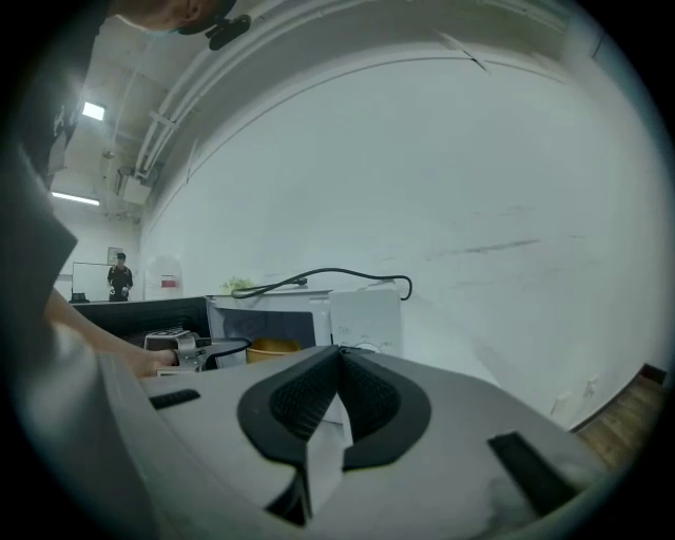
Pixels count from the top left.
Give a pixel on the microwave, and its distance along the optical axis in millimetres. x=365, y=315, 170 millimetres
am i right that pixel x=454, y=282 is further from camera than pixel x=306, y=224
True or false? False
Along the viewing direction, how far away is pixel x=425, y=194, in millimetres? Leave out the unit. 444
